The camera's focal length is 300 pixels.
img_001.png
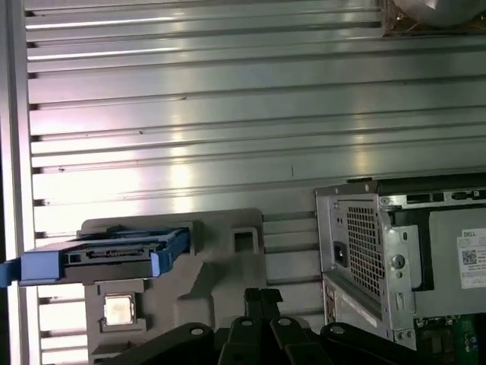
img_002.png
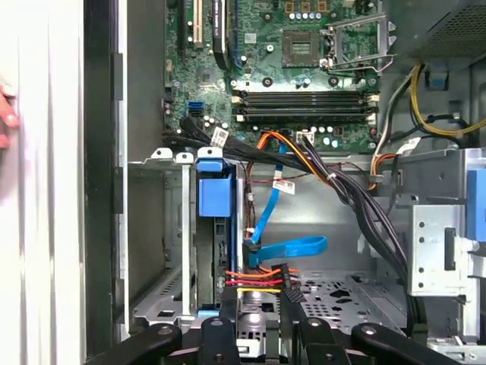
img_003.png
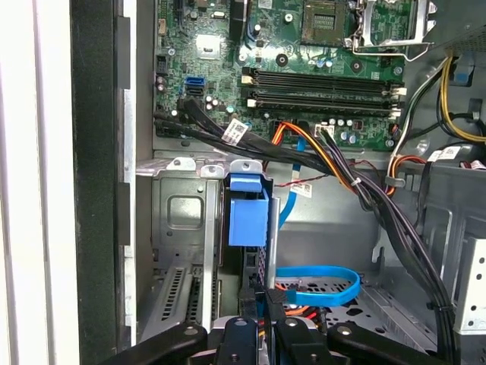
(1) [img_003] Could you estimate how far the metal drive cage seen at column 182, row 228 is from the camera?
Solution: Around 0.320 m.
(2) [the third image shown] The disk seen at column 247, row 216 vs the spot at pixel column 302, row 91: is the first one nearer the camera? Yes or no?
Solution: Yes
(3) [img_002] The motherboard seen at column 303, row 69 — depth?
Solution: The depth is 0.344 m.
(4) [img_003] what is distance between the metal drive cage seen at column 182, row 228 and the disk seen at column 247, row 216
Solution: 0.170 m or so.
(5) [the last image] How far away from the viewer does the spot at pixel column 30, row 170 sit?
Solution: I'd say 0.137 m.
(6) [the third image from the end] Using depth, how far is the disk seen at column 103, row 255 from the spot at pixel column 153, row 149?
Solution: About 0.186 m apart.
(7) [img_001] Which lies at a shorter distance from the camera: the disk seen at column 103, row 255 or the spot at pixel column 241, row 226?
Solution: Pretty sure it's the disk seen at column 103, row 255.
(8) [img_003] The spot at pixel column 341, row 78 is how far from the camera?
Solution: About 0.293 m from the camera.
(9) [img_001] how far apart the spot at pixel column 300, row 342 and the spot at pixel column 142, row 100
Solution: I get 0.352 m.
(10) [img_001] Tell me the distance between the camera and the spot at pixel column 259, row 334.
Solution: I'd estimate 0.105 m.
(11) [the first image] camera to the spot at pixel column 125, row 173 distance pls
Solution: Approximately 0.371 m.
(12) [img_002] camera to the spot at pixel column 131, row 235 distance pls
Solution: About 0.254 m from the camera.
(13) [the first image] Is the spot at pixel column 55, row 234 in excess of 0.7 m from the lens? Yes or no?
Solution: No
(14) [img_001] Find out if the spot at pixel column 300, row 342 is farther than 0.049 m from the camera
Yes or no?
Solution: Yes
